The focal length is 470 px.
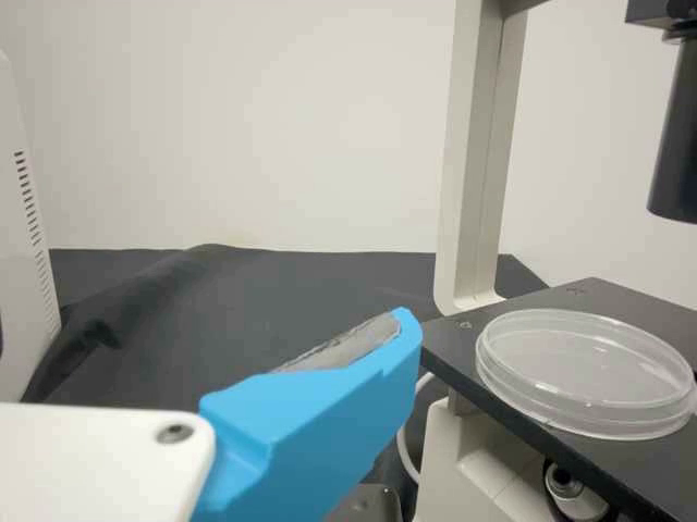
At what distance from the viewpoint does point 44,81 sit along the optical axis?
916 millimetres

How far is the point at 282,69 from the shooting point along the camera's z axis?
880mm

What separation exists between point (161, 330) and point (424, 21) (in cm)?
67.3

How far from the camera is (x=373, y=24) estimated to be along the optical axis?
0.846 meters

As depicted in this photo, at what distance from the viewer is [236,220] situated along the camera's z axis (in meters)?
0.987

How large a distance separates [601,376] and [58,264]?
3.321 ft

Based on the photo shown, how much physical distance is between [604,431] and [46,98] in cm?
107.9

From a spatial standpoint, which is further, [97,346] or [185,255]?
[185,255]

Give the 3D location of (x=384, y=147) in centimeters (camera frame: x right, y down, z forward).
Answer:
(6.9, -21.7, 91.2)

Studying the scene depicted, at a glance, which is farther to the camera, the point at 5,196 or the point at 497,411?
the point at 5,196

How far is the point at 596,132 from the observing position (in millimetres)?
853

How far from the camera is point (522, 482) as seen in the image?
10.51 inches

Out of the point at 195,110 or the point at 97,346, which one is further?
the point at 195,110

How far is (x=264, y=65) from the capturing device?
0.880m

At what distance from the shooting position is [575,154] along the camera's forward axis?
870mm

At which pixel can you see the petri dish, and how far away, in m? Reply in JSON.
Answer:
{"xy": [588, 370], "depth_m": 0.216}

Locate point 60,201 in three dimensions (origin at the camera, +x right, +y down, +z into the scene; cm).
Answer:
(-60.3, -12.2, 100.2)

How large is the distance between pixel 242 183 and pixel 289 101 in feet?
0.612
